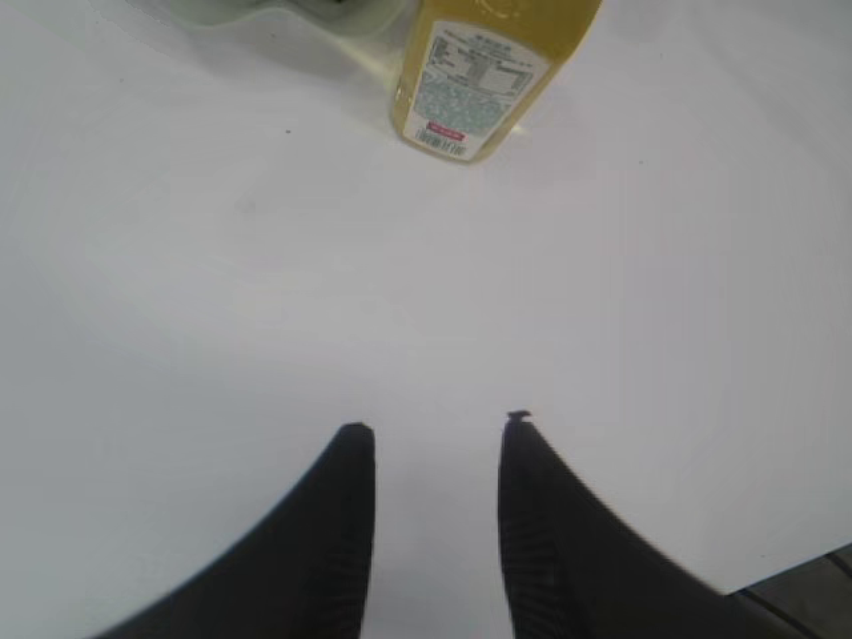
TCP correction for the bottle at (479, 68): 1.6 centimetres to the right, 6.5 centimetres up.
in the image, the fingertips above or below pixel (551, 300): Below.
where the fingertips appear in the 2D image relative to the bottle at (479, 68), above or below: Below.
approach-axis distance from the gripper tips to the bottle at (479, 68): 15.3 centimetres.
